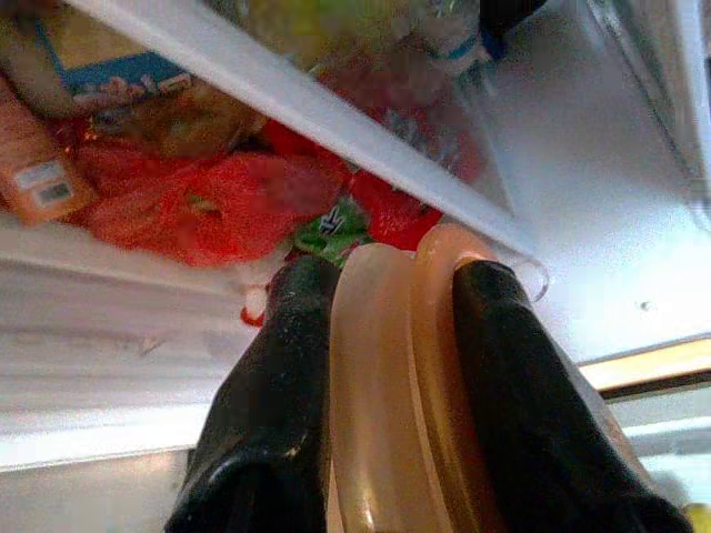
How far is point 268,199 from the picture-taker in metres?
0.347

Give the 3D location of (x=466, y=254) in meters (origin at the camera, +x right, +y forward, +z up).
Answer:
(0.024, 0.103, 0.002)

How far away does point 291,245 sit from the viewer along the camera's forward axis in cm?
39.7

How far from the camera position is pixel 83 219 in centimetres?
32.3

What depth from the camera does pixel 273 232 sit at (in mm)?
362

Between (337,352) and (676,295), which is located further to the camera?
(676,295)

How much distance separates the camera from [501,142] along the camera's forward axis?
50.7cm

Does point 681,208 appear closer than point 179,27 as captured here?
No

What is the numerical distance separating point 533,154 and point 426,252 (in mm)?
442

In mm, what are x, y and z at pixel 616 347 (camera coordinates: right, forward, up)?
(241, 426, -77)

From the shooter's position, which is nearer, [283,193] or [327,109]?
[327,109]

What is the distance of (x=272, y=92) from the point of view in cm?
19.5

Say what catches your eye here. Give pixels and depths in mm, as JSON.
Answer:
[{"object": "tan container", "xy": [389, 365], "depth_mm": 73}]

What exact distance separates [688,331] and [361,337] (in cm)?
42.9

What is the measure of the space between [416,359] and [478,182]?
0.446 meters

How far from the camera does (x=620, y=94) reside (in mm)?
436

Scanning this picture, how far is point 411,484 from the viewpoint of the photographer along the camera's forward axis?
63 mm

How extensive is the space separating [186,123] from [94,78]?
0.208 ft
